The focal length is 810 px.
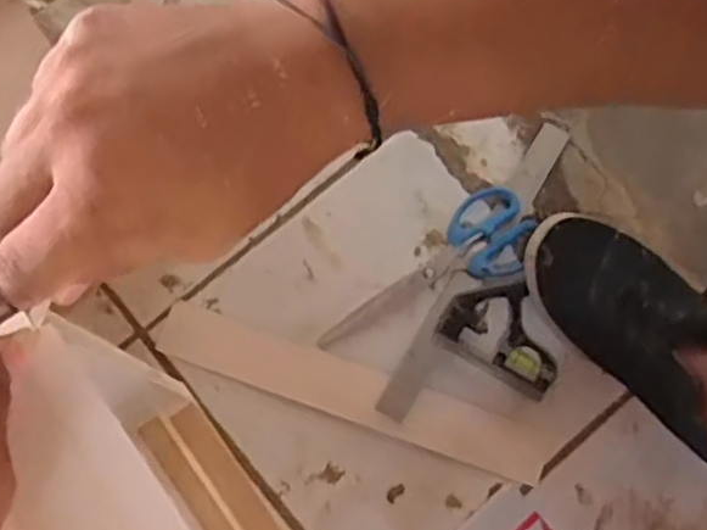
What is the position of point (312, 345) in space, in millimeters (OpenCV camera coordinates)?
(-35, 67, 674)

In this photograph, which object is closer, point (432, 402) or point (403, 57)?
point (403, 57)

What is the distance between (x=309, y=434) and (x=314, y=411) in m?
0.019

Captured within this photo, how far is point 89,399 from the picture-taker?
0.926 feet

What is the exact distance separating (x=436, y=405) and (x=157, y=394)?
22.4cm

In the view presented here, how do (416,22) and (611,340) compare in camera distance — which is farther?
(611,340)

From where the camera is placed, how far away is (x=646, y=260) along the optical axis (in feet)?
2.157

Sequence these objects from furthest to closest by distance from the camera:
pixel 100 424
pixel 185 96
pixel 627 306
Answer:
pixel 627 306 → pixel 100 424 → pixel 185 96

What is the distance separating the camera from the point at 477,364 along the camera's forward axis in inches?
26.24

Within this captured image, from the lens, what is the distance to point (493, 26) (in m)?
0.252

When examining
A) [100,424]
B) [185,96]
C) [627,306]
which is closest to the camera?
[185,96]

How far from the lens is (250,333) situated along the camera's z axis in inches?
26.41

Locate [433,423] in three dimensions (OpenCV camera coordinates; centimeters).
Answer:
(6.6, 13.0, 66.1)

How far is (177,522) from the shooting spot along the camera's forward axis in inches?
10.76

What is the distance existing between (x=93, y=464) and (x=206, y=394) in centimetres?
38.7

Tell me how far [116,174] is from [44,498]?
4.73 inches

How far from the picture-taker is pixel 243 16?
251mm

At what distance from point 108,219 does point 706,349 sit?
19.97 inches

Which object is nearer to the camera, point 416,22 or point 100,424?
point 416,22

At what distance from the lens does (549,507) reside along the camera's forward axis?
0.649 meters

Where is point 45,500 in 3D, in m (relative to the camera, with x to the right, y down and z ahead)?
(-0.104, 0.080, 0.273)

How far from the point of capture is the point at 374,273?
69.4 centimetres

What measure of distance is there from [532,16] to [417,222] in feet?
1.463
